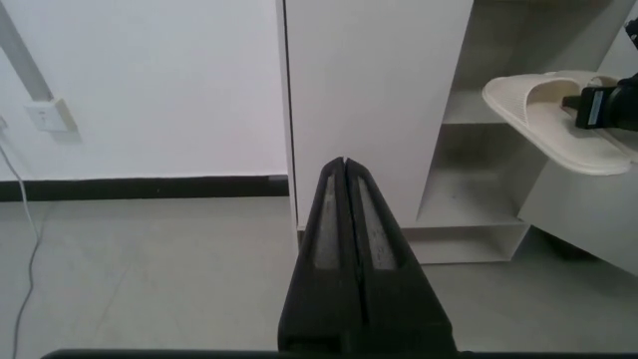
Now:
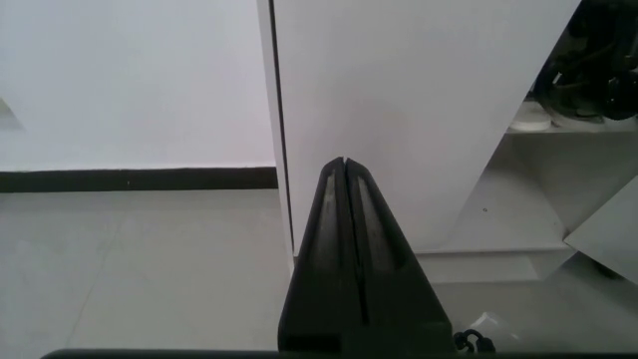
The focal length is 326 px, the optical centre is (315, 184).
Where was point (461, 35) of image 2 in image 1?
[401, 47]
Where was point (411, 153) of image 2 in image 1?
[381, 130]
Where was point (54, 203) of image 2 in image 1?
[96, 209]
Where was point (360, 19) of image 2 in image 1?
[340, 38]
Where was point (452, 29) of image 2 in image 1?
[395, 43]
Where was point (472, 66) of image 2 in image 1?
[411, 66]
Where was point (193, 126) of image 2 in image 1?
[218, 139]
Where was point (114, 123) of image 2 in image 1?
[155, 137]
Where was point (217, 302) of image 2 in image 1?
[235, 280]
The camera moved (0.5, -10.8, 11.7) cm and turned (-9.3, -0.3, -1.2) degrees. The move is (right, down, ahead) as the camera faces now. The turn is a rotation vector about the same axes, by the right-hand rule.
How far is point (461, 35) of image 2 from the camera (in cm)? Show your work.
Same point in image 1: (401, 47)
Lens distortion: small
With the camera's turn undone = (401, 47) rotated by (9.3, 0.3, 1.2) degrees = (414, -19)
Parallax in y = -19 - 35 = -54 px
Pixels from centre = -19 - 184 = -203 px
Depth = (focal length × move down - pixels from centre × move ahead) / parallax = (326 × (-10.8) - (-203) × 11.7) / (-54) = (-3520.8 - (-2375.1)) / (-54) = -1145.7 / (-54) = 21.2 cm
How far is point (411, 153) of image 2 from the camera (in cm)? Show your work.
Same point in image 1: (381, 130)
Lens distortion: small
With the camera's turn undone = (381, 130) rotated by (9.3, 0.3, 1.2) degrees = (387, 75)
Parallax in y = 75 - 153 = -78 px
Pixels from centre = 75 - 184 = -109 px
Depth = (focal length × move down - pixels from centre × move ahead) / parallax = (326 × (-10.8) - (-109) × 11.7) / (-78) = (-3520.8 - (-1275.3)) / (-78) = -2245.5 / (-78) = 28.8 cm
